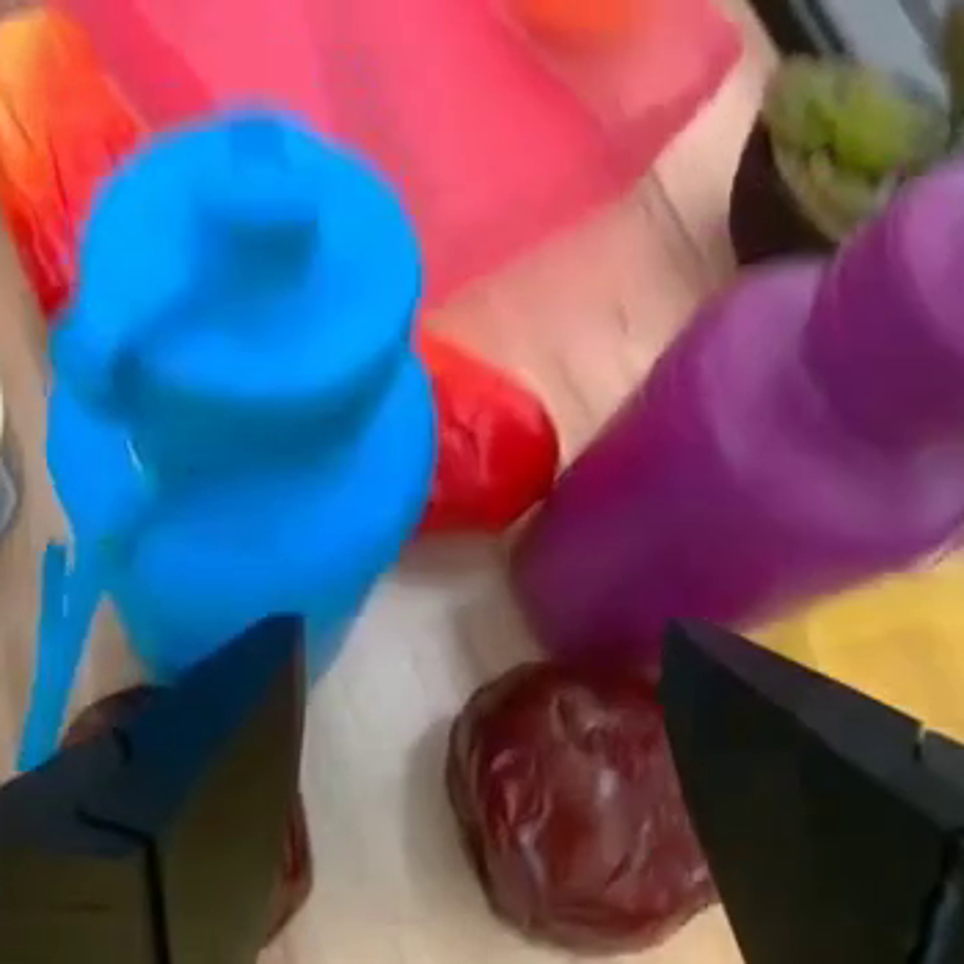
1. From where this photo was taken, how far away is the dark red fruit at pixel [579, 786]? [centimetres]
21.8 centimetres
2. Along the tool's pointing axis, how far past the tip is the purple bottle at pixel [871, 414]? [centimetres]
6.4 centimetres
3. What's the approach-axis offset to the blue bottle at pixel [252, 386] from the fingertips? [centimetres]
1.6 centimetres
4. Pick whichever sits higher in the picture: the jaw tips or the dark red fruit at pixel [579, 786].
the jaw tips
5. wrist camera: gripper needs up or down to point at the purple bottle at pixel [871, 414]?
up
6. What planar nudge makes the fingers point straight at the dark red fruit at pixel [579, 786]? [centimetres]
3.2 centimetres right / 8.6 centimetres down
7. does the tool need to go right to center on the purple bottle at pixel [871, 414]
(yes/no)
yes
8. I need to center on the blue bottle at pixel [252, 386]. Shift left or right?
left
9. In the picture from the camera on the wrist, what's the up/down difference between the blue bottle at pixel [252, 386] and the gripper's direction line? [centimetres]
2.9 centimetres up
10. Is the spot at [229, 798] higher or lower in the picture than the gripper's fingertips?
lower
